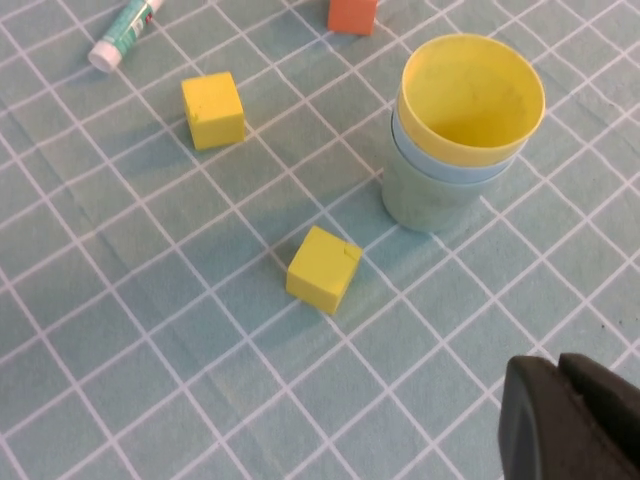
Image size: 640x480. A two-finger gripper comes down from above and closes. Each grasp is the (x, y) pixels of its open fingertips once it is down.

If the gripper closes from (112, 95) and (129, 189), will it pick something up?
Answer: No

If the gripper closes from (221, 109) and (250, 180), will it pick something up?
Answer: No

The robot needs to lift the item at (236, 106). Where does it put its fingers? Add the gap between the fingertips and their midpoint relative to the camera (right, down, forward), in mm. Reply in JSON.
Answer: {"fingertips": [[175, 130], [254, 113]], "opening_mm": 57, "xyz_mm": [-76, -90, 436]}

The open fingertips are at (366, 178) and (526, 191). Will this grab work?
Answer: No

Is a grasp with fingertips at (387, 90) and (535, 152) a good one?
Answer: Yes

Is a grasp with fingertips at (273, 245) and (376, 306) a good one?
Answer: Yes

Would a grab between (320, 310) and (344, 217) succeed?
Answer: No

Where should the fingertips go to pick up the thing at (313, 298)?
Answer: [[283, 256], [362, 298]]

